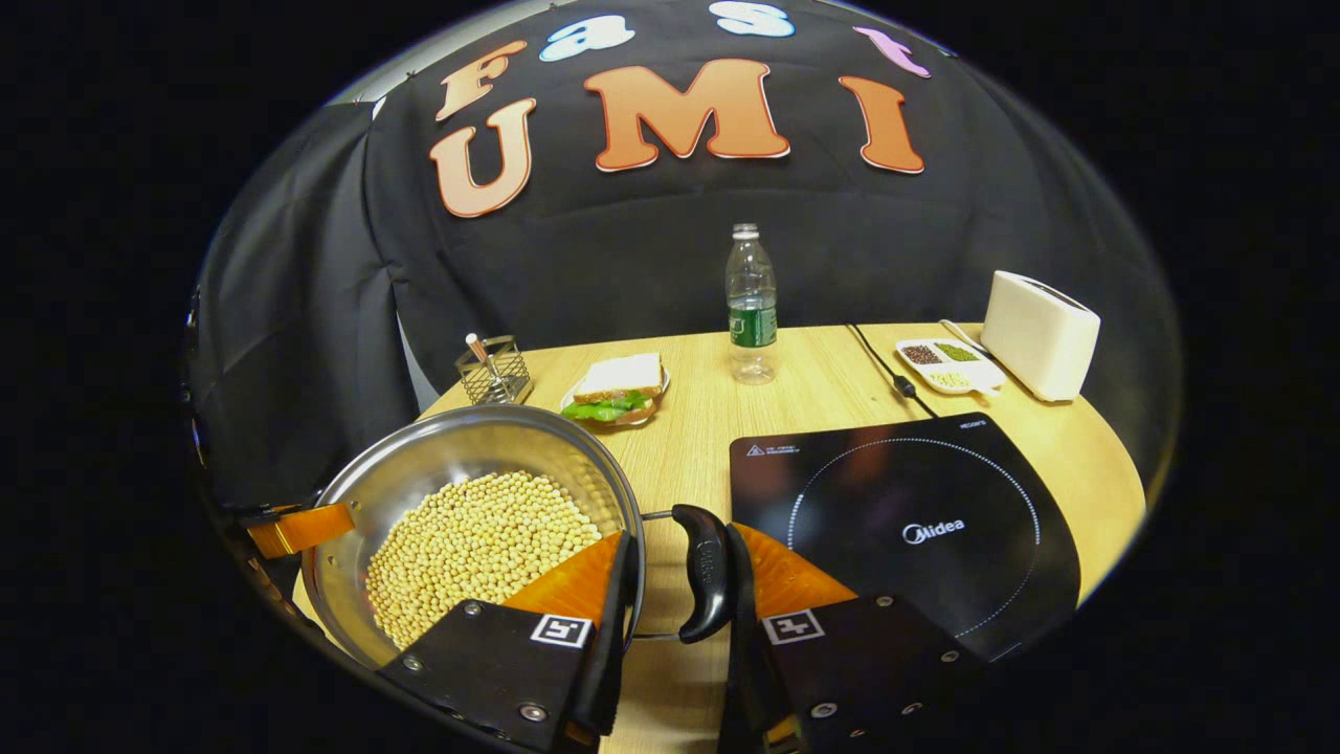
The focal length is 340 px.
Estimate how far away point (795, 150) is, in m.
0.44
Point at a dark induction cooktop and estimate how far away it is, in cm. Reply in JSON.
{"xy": [909, 504], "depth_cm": 18.2}
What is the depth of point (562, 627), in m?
0.06
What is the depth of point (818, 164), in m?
0.45
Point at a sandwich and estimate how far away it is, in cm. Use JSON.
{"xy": [616, 394], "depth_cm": 42.3}
